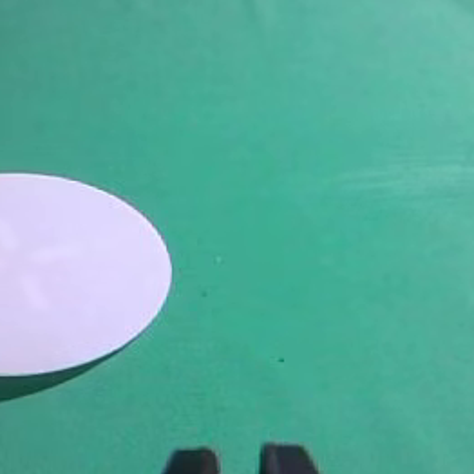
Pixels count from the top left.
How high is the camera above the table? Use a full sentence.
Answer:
The lens's height over the table is 222 millimeters.
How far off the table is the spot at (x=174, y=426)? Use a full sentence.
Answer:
The spot at (x=174, y=426) is 0 millimeters above the table.
